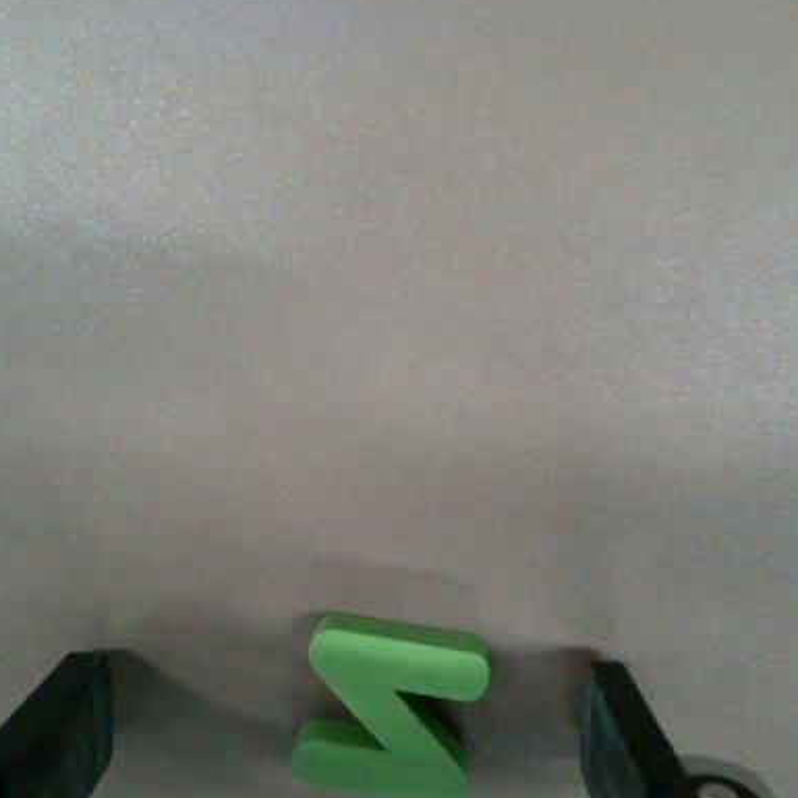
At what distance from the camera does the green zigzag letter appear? 141 mm
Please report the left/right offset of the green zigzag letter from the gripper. Right 10 mm
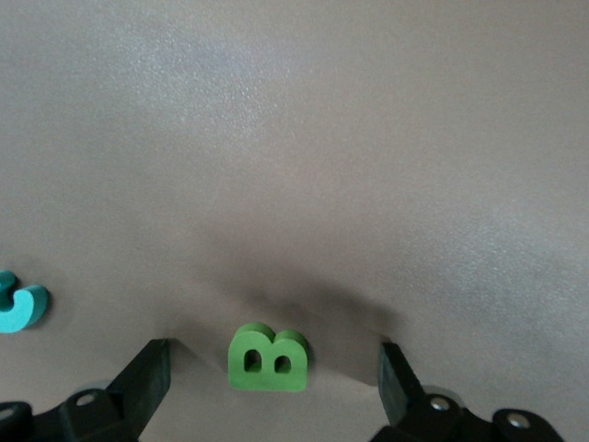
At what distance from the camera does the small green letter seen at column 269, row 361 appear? 138 mm
